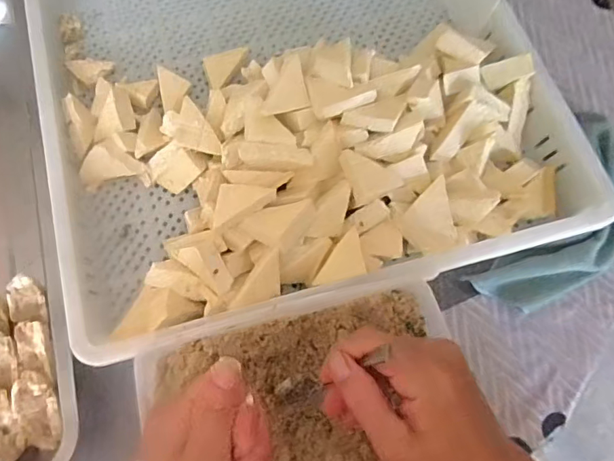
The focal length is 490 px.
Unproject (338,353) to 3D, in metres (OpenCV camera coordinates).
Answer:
(0.017, 0.072, 0.299)

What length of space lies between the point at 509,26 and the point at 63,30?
0.462 meters

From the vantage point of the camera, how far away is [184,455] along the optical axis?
0.261 meters

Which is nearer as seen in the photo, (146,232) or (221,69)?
(146,232)

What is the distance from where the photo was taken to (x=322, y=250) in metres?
0.422

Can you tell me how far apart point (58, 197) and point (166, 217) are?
0.319 ft

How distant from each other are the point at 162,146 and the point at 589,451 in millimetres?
1081

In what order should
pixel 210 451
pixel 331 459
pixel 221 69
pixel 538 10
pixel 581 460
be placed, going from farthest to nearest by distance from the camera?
pixel 581 460 > pixel 538 10 > pixel 221 69 > pixel 331 459 > pixel 210 451

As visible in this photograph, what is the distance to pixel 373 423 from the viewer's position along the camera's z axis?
0.937ft

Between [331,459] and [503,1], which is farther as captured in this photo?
[503,1]

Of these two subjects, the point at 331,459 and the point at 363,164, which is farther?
the point at 363,164

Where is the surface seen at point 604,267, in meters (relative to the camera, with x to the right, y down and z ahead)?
(0.262, 0.031, 0.479)

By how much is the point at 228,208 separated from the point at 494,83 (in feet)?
0.940

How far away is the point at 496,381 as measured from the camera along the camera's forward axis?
43.7 cm

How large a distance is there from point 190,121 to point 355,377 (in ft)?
0.858

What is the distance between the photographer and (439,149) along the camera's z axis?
0.459 metres

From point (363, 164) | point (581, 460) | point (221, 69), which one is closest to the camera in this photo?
point (363, 164)

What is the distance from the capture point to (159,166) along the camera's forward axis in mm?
447

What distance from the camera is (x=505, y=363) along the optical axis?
44.0 cm

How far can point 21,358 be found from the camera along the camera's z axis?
0.376m

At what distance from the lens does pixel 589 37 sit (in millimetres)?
565

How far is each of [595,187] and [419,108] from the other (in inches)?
6.48

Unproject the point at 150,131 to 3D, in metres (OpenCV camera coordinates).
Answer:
(-0.147, -0.093, 0.441)
